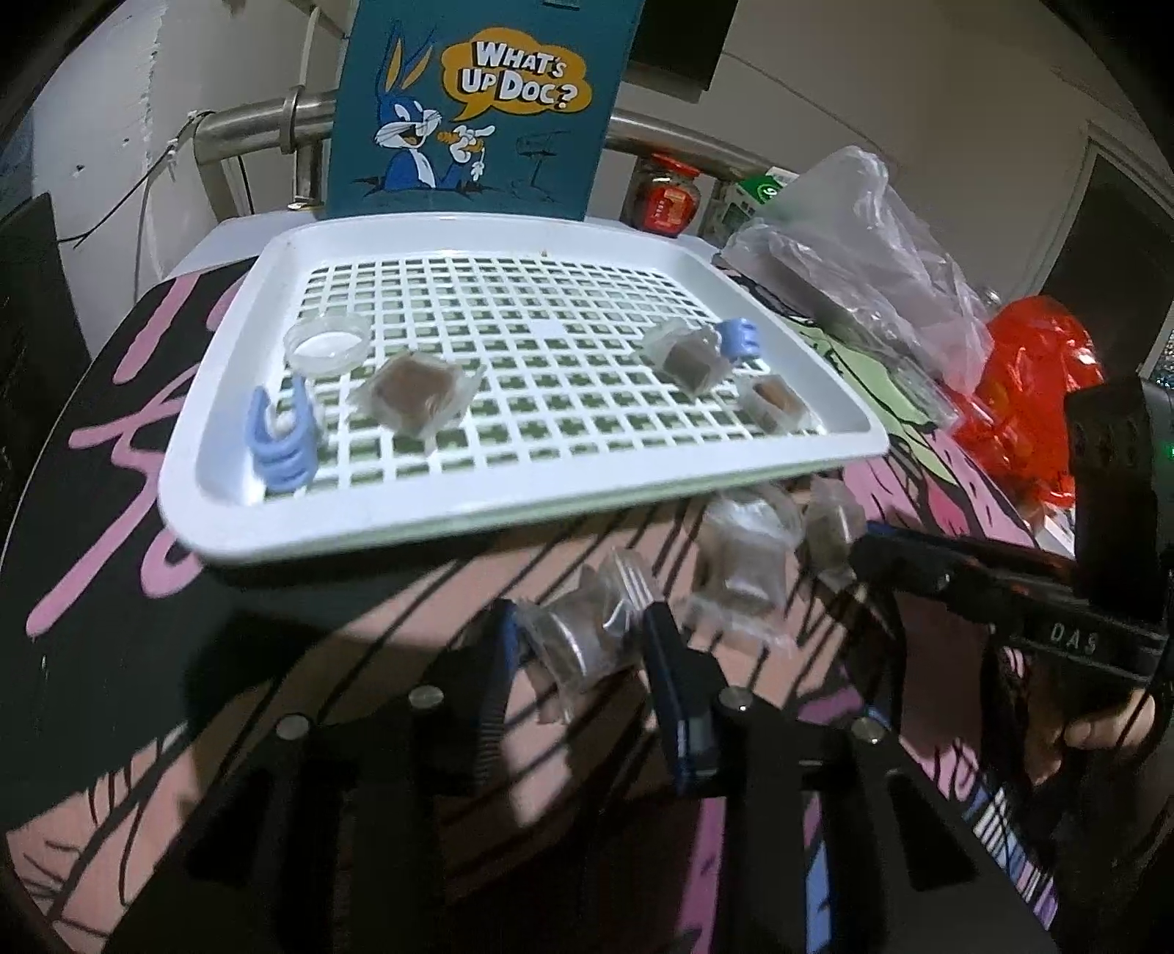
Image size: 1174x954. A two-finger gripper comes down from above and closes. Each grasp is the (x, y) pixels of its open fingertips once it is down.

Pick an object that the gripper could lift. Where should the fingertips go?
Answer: [[360, 374], [500, 427]]

